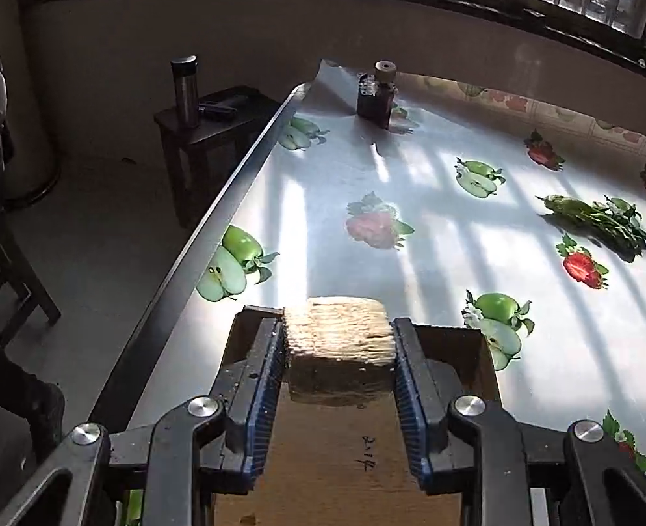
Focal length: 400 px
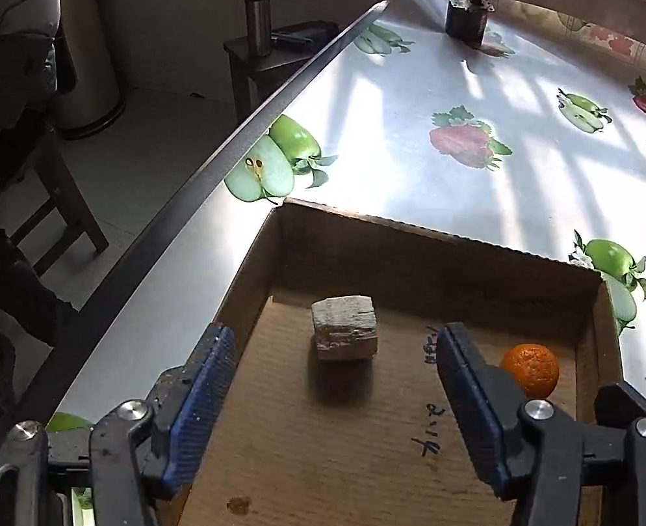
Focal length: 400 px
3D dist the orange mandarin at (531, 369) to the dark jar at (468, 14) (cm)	45.8
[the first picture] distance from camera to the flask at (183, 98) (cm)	99.7
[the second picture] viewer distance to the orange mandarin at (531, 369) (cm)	17.5
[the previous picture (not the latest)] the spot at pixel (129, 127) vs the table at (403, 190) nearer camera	table at (403, 190)
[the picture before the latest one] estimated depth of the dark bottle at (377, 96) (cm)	56.6
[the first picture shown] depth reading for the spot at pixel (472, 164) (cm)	54.7
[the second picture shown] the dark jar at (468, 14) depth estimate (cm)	42.3
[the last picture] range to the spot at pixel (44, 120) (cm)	74.3
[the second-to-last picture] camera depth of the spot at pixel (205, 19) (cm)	113.8
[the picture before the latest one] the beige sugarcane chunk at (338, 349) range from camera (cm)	10.3
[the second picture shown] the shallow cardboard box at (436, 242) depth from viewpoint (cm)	21.2
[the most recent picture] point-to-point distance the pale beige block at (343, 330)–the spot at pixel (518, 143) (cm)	25.8
